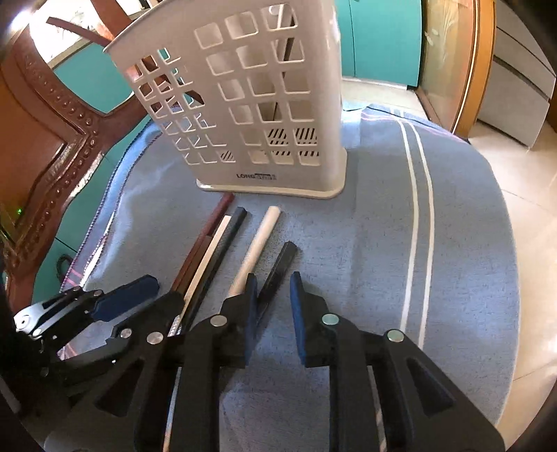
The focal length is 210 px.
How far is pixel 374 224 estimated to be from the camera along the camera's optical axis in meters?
0.133

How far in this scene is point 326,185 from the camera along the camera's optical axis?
150 mm

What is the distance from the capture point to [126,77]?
0.091 metres

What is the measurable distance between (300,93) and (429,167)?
0.126 metres

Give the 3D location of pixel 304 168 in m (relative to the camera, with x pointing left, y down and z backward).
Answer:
(-0.019, -0.038, -0.140)

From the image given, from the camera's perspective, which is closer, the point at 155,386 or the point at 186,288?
the point at 155,386

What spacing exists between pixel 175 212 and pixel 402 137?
0.223 meters

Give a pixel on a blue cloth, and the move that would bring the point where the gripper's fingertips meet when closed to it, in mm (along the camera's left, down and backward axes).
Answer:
(366, 243), offset (-57, -25, 1)

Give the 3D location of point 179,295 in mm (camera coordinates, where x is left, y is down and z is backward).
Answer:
(62, 45, -123)

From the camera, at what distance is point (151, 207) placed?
192mm

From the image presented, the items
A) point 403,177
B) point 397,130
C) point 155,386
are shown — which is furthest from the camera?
point 397,130

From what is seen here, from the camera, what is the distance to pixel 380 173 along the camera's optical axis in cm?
15.1

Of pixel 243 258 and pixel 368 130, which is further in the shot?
pixel 368 130

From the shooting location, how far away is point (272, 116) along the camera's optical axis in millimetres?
111

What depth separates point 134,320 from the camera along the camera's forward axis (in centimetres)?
9.2

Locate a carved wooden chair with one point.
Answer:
(45,139)

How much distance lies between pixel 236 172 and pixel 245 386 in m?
0.152

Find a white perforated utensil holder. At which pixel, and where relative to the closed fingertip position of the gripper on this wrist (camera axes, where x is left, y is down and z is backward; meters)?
[244,104], offset (0.018, -0.104, 0.024)

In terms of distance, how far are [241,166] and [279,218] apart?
0.048m

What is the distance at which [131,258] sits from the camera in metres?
0.168
